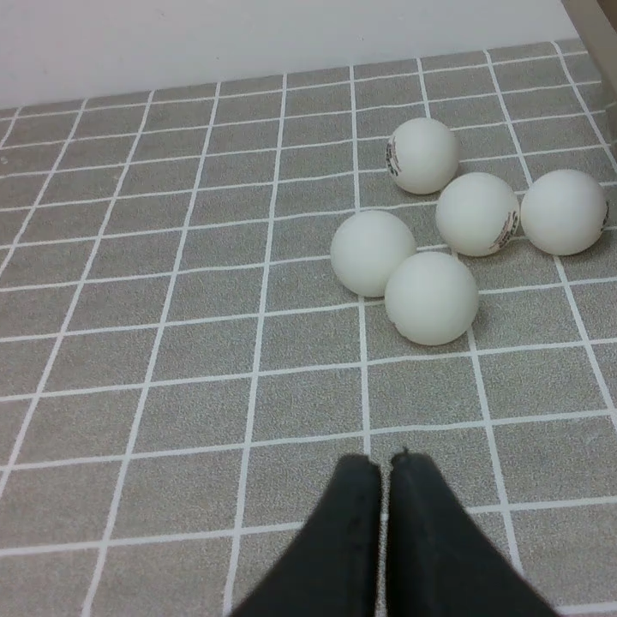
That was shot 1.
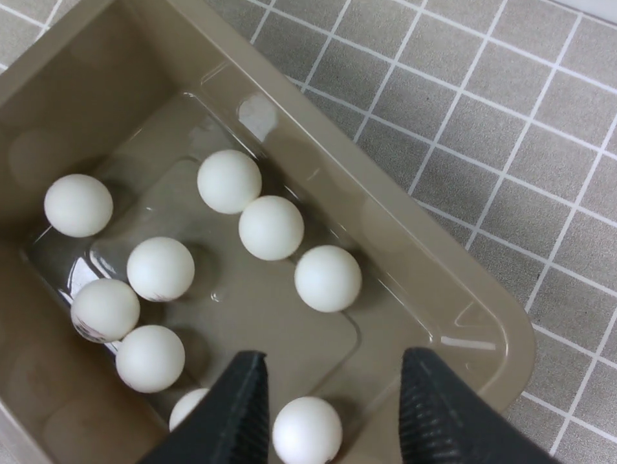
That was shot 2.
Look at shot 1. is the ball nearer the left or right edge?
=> Right.
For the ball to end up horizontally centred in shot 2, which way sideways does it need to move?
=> Right.
